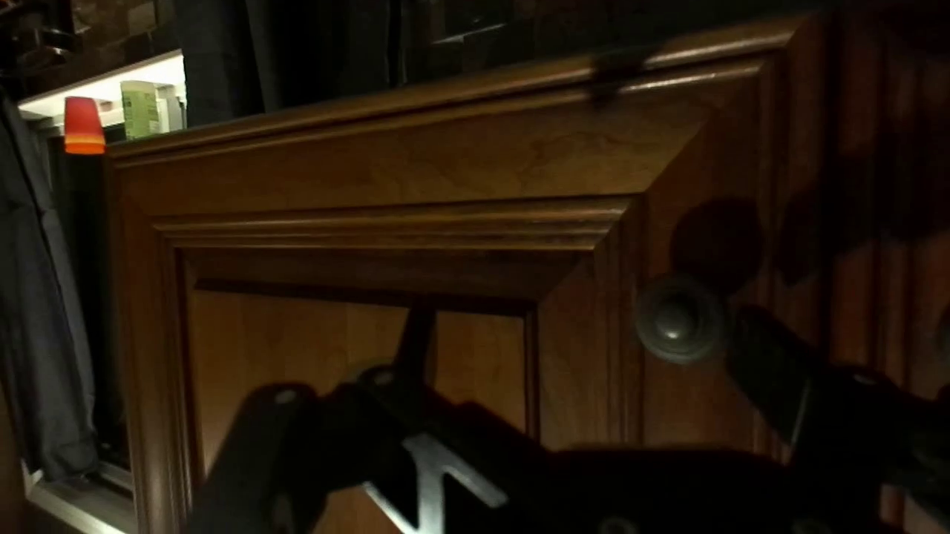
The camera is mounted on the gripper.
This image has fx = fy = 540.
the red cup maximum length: 13.0cm.
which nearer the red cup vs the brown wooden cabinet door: The brown wooden cabinet door.
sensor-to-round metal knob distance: 16.4cm.
